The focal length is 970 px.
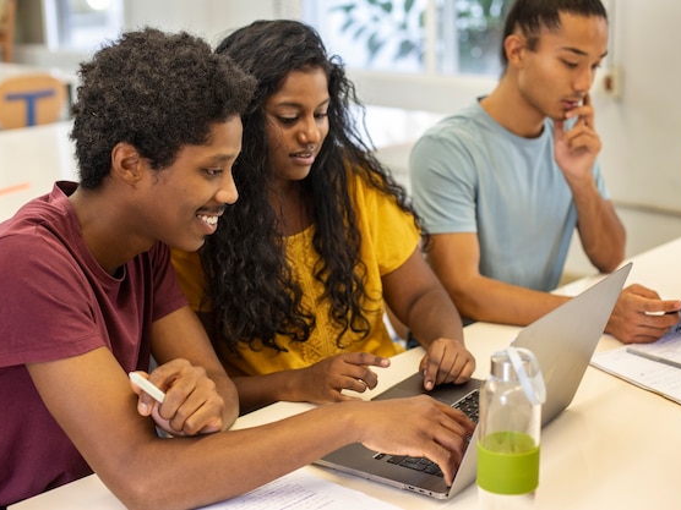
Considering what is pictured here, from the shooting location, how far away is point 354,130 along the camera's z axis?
71.1 inches

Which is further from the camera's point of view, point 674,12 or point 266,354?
point 674,12

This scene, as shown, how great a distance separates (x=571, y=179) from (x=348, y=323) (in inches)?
26.8

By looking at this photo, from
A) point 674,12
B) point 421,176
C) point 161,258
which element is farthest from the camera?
point 674,12

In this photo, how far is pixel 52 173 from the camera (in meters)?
2.95

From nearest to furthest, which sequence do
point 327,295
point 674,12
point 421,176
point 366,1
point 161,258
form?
1. point 161,258
2. point 327,295
3. point 421,176
4. point 674,12
5. point 366,1

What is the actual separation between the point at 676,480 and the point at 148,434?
634 millimetres

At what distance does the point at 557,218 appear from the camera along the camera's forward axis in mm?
2157

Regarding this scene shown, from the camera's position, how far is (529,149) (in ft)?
6.92

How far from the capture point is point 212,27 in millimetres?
5453

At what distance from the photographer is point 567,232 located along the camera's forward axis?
2204 mm

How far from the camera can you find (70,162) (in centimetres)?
308

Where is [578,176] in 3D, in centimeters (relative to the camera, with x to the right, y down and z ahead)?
(51, -17, 209)

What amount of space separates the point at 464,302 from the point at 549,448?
2.01 feet

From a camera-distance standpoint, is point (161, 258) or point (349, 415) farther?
point (161, 258)

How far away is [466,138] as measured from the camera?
2.04 m

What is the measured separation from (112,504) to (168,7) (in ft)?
16.1

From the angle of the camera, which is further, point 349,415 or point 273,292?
point 273,292

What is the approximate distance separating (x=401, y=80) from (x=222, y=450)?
356 cm

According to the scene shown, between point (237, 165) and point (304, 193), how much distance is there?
158 mm

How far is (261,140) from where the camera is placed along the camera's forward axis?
1607 mm

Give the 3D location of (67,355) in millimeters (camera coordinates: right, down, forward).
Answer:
(-314, 116, 1120)

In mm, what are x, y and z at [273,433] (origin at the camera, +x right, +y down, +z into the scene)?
(-79, 213, 1158)
